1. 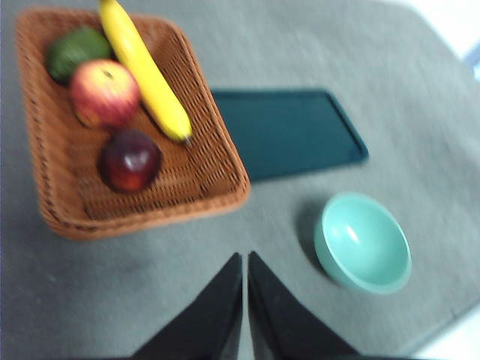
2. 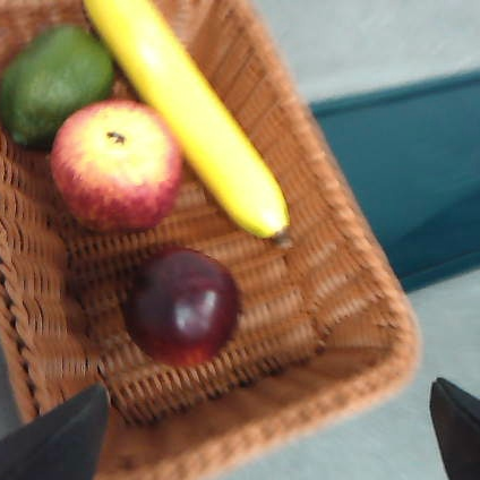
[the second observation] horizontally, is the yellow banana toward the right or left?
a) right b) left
b
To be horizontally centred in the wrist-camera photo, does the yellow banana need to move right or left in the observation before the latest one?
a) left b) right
b
